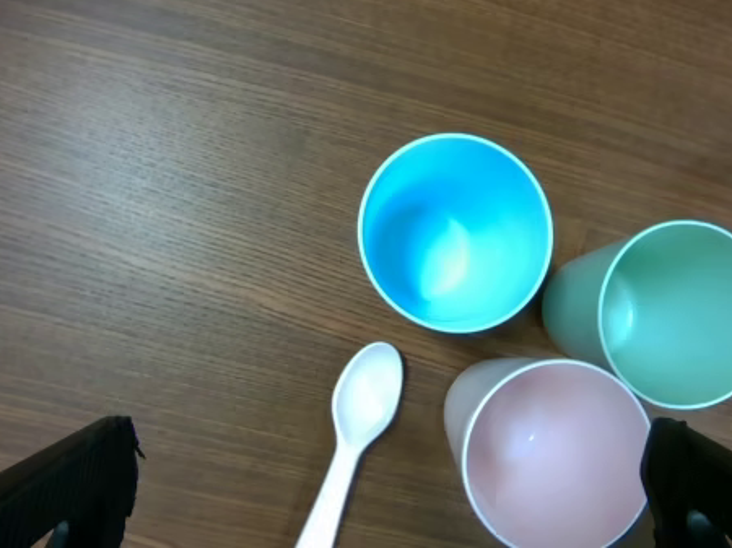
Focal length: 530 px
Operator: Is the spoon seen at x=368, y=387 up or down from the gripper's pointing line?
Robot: In the gripper frame, the vertical direction toward the spoon seen at x=368, y=387 is down.
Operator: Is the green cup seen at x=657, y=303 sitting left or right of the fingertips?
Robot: Right, that's it.
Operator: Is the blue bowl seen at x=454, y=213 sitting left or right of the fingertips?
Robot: Right, that's it.
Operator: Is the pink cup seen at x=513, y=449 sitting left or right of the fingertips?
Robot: Right, that's it.
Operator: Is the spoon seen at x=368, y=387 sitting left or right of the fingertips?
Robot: Left, that's it.
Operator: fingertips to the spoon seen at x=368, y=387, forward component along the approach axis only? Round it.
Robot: That'd be 14 centimetres.
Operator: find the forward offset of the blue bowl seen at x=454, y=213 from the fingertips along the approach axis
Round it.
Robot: It's 19 centimetres.
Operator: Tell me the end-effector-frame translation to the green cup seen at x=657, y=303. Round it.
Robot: Measured from the fingertips in the end effector's frame, the green cup seen at x=657, y=303 lies 14 centimetres to the right, 7 centimetres down and 17 centimetres forward.
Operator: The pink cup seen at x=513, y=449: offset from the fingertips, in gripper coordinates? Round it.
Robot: Measured from the fingertips in gripper coordinates, the pink cup seen at x=513, y=449 lies 6 centimetres to the right, 13 centimetres down and 12 centimetres forward.
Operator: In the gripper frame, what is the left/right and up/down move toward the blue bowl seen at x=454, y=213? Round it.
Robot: Shift 3 centimetres to the right and 3 centimetres down.
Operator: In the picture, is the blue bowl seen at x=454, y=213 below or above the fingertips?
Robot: The blue bowl seen at x=454, y=213 appears above the fingertips in the picture.
